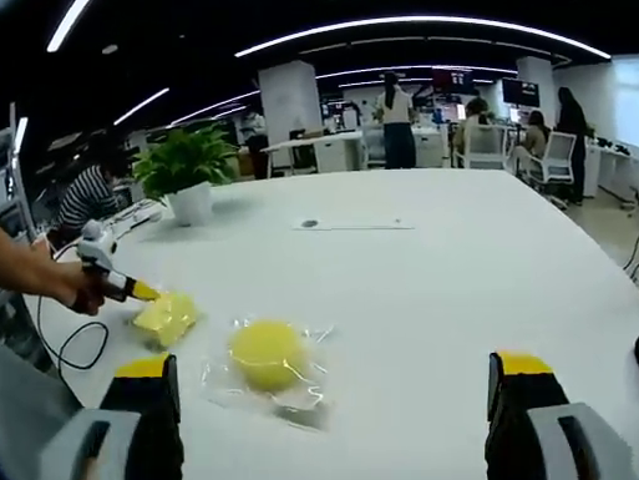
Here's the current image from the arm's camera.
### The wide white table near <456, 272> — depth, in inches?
The camera is 14.9 inches from the wide white table near <456, 272>.

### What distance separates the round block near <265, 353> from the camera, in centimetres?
Its depth is about 25.2 centimetres.

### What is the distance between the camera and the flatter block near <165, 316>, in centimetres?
It's about 32.8 centimetres away.

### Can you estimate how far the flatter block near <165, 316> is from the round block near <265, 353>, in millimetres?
My estimate is 189 millimetres.

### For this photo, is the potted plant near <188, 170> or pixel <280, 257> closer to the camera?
Going with pixel <280, 257>.

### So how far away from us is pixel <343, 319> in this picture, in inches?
Approximately 13.2 inches.

